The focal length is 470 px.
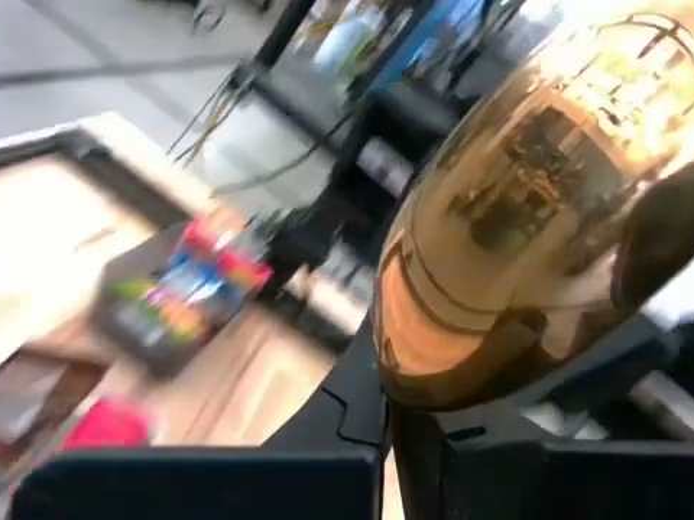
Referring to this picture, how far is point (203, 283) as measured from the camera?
0.544m

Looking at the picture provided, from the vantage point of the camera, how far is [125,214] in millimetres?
679

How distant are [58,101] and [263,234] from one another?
2.274m

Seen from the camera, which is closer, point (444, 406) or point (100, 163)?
point (444, 406)

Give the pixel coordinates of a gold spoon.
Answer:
(550, 188)

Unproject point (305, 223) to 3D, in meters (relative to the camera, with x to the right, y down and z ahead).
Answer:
(-0.056, -0.049, 0.629)

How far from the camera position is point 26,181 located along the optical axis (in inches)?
23.92

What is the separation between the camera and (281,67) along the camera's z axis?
1.208 m

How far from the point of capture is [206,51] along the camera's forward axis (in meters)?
4.195

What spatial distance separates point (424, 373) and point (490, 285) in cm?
1.7

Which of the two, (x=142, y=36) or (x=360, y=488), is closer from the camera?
(x=360, y=488)

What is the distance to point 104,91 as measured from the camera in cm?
268.6

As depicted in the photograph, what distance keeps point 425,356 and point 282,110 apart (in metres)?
1.106

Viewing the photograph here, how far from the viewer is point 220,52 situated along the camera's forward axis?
14.472 feet

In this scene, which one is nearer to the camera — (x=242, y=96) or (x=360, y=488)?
(x=360, y=488)

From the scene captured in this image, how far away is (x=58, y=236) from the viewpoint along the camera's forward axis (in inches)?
22.74

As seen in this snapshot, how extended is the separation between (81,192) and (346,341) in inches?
17.64

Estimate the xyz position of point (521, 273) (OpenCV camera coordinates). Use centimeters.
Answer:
(2.3, 0.2, 6.2)
